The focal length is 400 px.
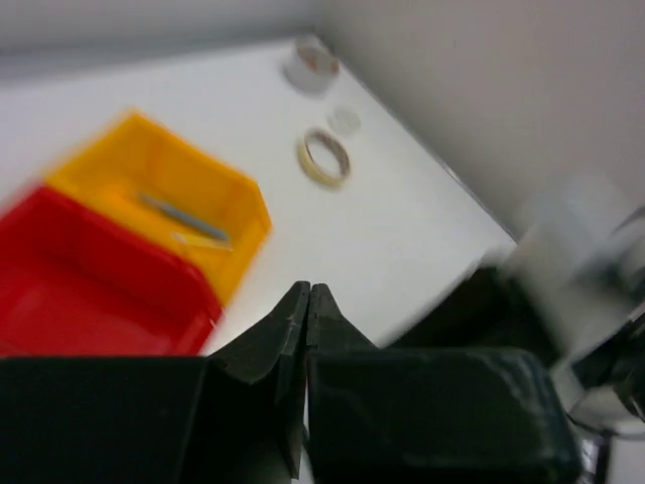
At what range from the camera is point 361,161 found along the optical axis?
2.089 ft

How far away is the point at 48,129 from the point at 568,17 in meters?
0.741

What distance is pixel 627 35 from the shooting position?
581 millimetres

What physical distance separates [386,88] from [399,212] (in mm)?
362

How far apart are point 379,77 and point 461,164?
0.254 m

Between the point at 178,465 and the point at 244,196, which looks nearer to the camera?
the point at 178,465

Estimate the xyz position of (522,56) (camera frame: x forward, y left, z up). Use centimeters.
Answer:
(67.0, -33.9, 32.7)

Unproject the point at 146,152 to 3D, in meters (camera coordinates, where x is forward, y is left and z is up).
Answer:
(0.396, 0.181, 0.095)

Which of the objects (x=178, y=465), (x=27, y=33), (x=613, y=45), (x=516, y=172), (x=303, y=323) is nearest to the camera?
(x=178, y=465)

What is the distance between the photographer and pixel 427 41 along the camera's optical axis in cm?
74.8

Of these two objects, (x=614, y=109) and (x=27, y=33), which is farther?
(x=614, y=109)

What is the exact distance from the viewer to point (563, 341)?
0.601 ft

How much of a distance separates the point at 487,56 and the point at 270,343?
773 mm

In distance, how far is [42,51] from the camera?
1.581ft

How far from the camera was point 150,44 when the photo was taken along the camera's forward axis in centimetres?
57.6

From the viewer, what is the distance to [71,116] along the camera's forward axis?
1.414 ft

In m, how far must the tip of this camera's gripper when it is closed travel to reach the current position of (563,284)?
0.114

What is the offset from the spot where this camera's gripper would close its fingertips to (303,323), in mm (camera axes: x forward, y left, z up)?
(-47, 0, -3)

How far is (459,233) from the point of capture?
0.657 m

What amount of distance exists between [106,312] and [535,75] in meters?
0.733

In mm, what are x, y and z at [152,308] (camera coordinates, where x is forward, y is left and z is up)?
(361, 159, -56)

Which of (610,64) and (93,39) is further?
(610,64)

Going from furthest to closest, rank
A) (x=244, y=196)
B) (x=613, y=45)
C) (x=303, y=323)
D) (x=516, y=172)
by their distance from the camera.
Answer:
(x=516, y=172) → (x=613, y=45) → (x=244, y=196) → (x=303, y=323)

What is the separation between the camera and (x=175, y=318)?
0.365m

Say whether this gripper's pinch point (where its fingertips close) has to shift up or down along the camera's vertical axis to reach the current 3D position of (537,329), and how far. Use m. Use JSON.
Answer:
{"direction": "down", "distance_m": 0.023}

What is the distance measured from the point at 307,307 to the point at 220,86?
544 millimetres

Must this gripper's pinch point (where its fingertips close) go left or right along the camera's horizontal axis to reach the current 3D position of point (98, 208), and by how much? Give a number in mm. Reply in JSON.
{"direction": "left", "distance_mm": 173}
